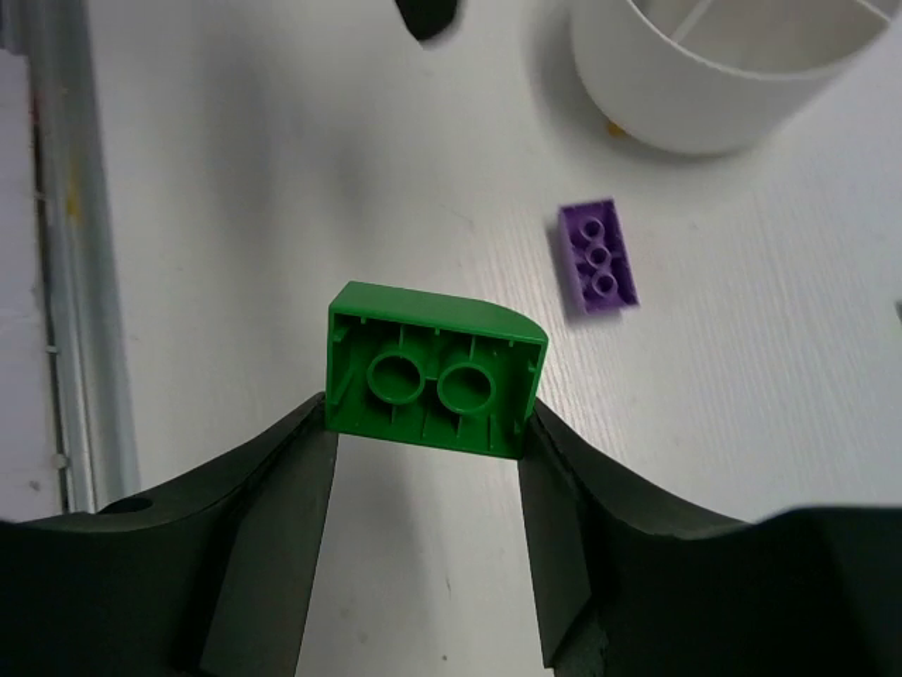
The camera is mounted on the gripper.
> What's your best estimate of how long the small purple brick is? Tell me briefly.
close to 6.1cm
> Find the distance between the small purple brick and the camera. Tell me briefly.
Maybe 30.6cm.
